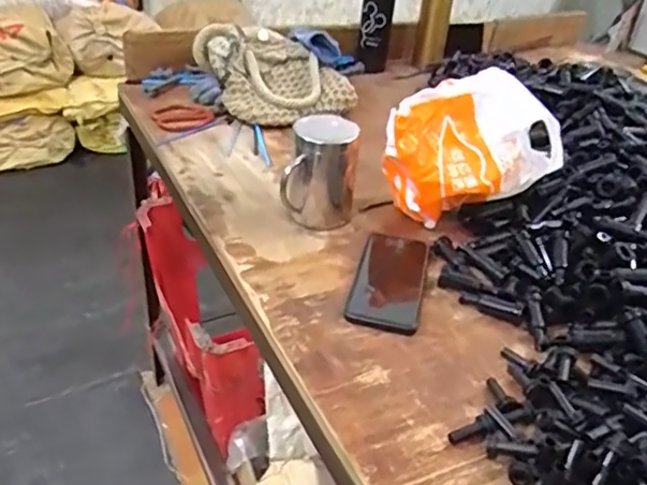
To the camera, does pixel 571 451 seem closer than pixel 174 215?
Yes

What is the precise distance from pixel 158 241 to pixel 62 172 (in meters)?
1.233

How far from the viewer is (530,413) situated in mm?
504

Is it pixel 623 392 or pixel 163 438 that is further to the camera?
pixel 163 438

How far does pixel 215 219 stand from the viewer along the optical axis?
72.5 centimetres

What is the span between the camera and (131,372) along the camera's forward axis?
4.726 ft

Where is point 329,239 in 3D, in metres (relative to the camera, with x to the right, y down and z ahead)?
(0.008, -0.003, 0.717)

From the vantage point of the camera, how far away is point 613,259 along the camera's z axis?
0.637 meters

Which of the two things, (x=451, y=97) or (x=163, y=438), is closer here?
(x=451, y=97)

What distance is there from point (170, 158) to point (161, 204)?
29.5 cm

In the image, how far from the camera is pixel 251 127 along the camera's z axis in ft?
3.097

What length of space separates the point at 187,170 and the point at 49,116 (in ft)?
5.061

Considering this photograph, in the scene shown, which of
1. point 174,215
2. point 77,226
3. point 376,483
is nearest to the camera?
point 376,483

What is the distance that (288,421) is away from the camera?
84.1cm

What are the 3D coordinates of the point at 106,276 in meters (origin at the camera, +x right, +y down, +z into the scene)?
(-0.600, 0.094, 1.655)

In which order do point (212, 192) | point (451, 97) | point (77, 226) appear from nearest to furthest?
point (451, 97) < point (212, 192) < point (77, 226)

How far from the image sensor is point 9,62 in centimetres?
196.0

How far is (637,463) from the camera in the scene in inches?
17.39

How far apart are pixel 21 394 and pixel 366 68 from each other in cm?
105.4

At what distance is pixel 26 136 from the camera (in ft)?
6.917

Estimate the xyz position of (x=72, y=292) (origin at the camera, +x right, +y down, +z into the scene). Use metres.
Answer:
(-0.680, 0.135, 1.619)

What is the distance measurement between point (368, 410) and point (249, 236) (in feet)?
0.913

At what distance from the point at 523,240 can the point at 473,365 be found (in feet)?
0.602
